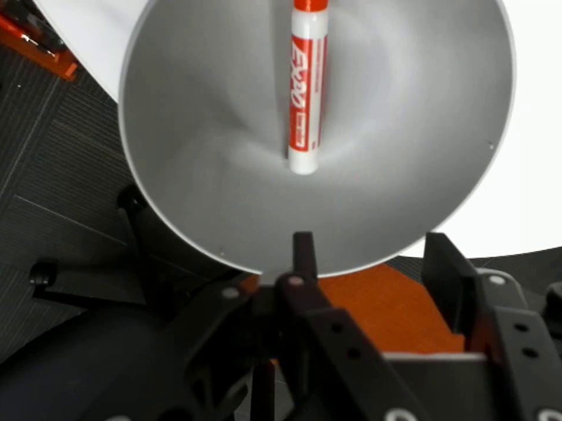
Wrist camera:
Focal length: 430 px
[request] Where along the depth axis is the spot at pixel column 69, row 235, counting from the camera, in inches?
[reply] The estimated depth of the spot at pixel column 69, row 235 from the camera is 47.0 inches.
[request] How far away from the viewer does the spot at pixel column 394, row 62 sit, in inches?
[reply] From the viewpoint of this photo, the spot at pixel column 394, row 62 is 9.3 inches away.
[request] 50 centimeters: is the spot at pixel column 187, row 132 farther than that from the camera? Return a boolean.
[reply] false
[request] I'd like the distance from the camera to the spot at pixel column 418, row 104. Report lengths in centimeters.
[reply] The distance between the lens and the spot at pixel column 418, row 104 is 24.3 centimeters.
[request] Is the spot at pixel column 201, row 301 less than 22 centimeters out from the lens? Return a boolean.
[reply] true
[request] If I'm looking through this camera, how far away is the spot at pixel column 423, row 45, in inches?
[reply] The spot at pixel column 423, row 45 sits 8.8 inches from the camera.
